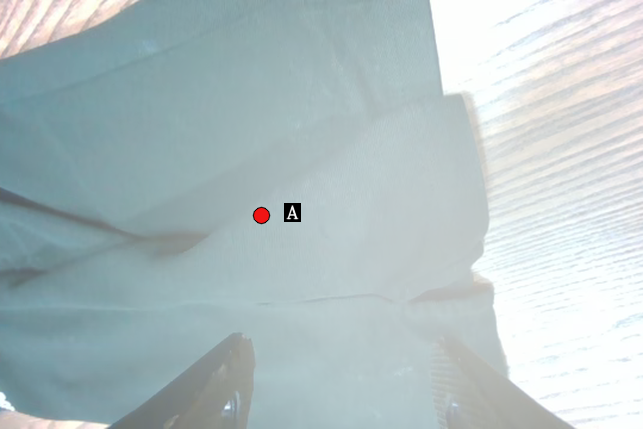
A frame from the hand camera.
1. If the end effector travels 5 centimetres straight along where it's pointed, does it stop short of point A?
Yep.
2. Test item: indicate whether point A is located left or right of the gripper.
Left.
